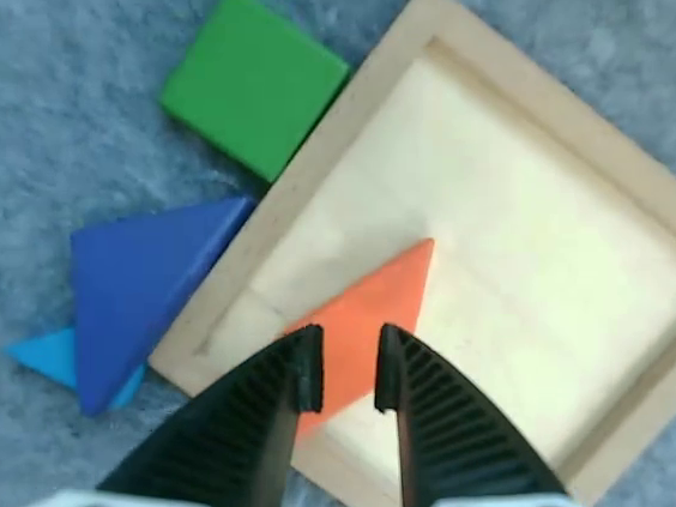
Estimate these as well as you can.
Input: Need depth of the small light blue triangle at (44, 354) from the camera.
Output: 14.6 centimeters
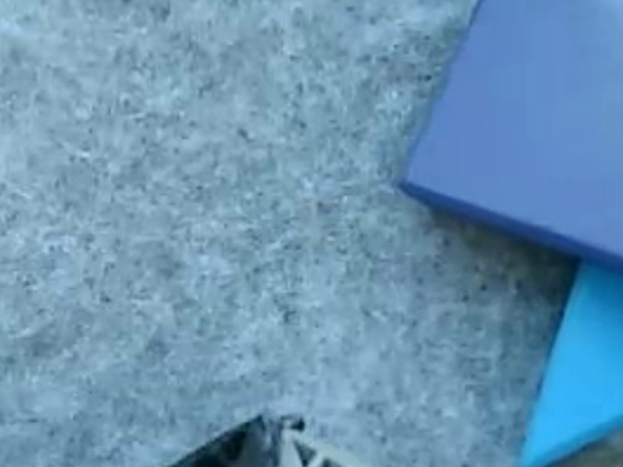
Input: Need depth of the spot at (147, 211) from the camera.
Output: 14.4 centimeters
